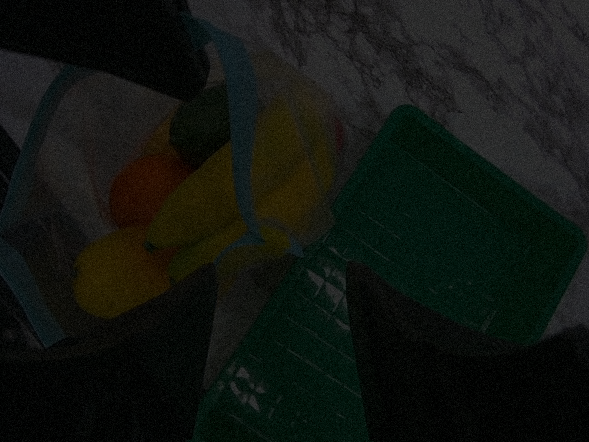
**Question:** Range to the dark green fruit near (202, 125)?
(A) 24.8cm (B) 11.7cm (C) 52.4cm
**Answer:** A

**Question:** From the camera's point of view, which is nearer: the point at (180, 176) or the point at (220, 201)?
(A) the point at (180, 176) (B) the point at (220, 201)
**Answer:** B

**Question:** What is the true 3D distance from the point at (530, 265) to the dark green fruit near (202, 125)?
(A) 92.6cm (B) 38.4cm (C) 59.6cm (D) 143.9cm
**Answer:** B

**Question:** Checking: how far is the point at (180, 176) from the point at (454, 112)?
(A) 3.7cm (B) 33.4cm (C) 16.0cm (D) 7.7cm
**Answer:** B

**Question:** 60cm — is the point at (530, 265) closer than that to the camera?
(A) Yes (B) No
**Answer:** A

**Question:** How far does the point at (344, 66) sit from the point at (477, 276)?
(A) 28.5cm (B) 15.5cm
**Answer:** A

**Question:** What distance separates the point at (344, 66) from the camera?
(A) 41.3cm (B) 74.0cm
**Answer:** A

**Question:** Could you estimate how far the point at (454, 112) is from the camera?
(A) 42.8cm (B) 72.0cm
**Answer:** A

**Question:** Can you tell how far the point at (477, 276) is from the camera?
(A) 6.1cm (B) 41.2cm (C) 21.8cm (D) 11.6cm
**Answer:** B

